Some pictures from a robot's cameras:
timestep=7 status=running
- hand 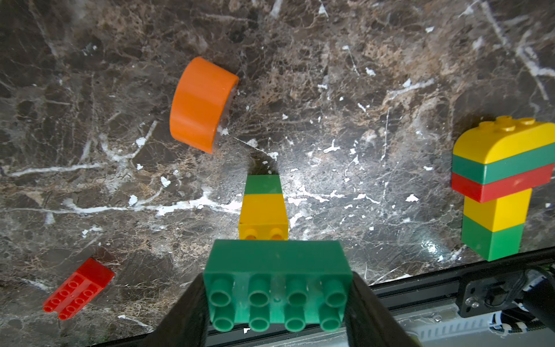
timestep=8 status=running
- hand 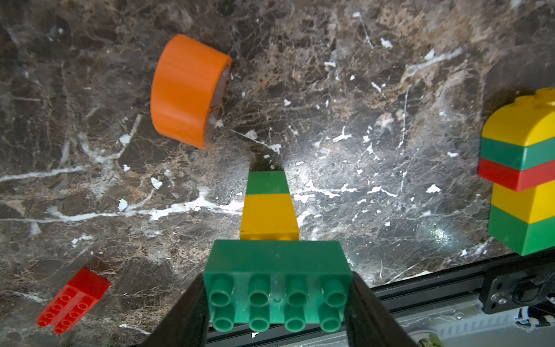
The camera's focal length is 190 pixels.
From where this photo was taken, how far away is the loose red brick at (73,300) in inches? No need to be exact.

~7 inches.

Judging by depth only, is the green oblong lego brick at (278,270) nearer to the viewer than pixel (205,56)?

Yes.

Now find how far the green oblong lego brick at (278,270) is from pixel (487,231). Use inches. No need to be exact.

~11 inches.

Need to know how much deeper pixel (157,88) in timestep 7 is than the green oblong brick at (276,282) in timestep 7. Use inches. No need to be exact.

~3 inches.

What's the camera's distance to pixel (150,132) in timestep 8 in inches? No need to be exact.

~6 inches.

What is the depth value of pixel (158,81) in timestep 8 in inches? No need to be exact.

~4 inches.

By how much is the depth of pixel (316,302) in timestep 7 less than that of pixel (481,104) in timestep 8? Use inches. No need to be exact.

3 inches.

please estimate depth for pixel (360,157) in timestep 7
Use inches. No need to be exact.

~8 inches.

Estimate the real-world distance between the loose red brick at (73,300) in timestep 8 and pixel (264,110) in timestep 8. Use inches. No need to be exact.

~10 inches.

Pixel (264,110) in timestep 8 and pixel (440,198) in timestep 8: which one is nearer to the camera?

Pixel (264,110) in timestep 8.

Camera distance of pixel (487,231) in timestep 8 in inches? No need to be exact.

~8 inches.

